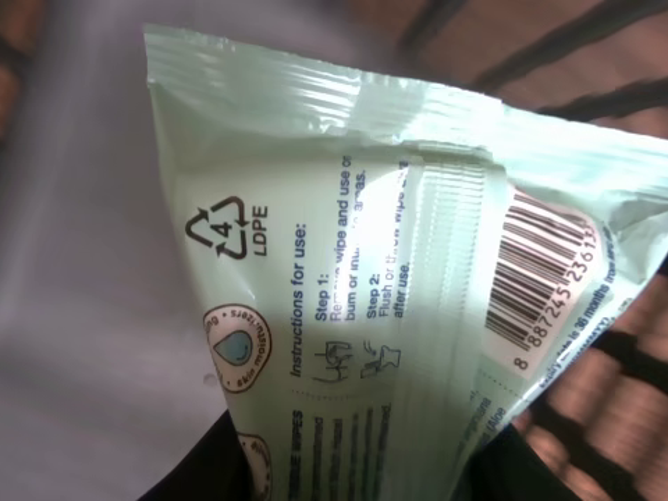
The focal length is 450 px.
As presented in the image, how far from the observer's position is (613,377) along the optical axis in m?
0.147

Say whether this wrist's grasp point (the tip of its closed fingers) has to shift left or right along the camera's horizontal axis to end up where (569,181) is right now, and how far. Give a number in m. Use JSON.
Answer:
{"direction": "right", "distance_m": 0.040}

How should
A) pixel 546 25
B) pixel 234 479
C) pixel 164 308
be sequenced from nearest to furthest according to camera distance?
1. pixel 234 479
2. pixel 546 25
3. pixel 164 308

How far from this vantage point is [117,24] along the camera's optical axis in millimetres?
190

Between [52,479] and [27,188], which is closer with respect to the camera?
[27,188]

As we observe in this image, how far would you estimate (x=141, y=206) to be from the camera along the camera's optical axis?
207 millimetres

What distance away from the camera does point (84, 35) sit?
0.618 feet

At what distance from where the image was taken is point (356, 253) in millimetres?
64

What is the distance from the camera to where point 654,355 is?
136 mm

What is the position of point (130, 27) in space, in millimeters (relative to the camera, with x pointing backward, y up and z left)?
(-191, 93, 85)

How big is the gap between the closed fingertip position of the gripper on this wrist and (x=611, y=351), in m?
0.108

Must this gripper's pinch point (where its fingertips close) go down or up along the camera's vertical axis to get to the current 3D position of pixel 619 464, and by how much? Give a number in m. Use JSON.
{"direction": "down", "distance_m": 0.032}

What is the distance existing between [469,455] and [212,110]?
69 mm

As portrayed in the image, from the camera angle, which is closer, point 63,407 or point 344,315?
point 344,315

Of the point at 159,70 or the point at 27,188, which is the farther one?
the point at 27,188

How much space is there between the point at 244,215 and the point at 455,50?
130 mm

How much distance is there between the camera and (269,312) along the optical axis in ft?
0.214

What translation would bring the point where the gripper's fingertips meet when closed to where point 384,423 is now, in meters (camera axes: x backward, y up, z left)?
(0.026, 0.007, -0.005)

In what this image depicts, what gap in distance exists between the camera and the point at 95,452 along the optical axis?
23.5cm

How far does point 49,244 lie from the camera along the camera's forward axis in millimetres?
208

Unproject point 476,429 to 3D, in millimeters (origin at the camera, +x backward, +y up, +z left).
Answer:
(-68, -27, -22)

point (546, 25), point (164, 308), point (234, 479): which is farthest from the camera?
point (164, 308)

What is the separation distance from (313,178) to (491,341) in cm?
3.7

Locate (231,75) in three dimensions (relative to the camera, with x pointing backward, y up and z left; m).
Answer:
(-0.077, 0.029, 0.017)

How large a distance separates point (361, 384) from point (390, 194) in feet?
0.093

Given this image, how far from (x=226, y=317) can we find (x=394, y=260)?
0.084 ft
